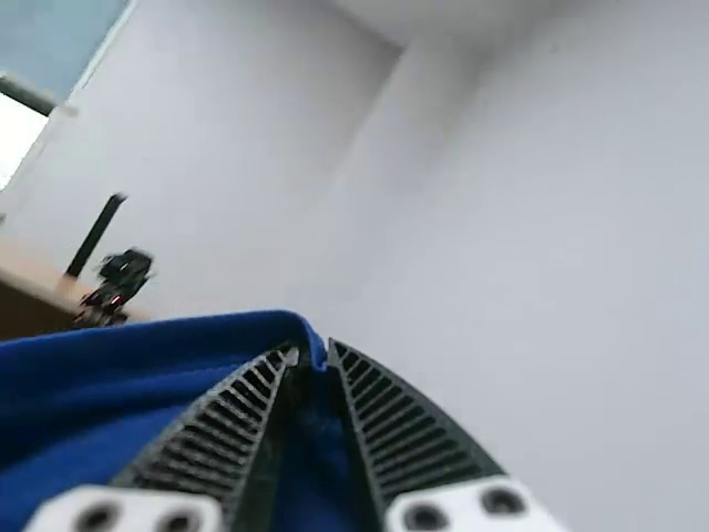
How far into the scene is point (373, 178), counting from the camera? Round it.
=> About 1.8 meters.
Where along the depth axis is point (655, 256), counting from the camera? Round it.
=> Close to 0.7 meters.
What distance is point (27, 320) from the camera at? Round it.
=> About 1.2 meters.
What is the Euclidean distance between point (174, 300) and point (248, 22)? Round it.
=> That's roughly 1.1 meters.
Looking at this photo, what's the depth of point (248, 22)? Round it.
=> About 2.0 meters from the camera.
